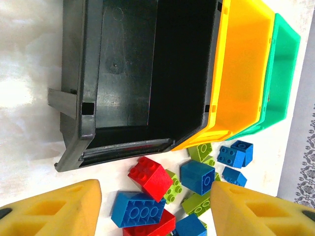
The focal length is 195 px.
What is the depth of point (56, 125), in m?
0.171
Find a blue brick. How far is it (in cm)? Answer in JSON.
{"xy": [138, 209], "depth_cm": 22.0}
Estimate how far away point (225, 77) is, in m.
0.288
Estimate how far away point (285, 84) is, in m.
0.333
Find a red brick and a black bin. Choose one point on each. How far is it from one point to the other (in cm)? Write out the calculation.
Red brick: pixel (150, 177), depth ≈ 21.5 cm
Black bin: pixel (123, 69), depth ≈ 20.2 cm
Difference in the image plane ≈ 12.0 cm
Depth difference = 21.5 - 20.2 = 1.3 cm
Straight-line distance = √(difference in the image plane² + depth difference²) = √(12.0² + 1.3²) = 12.1 cm
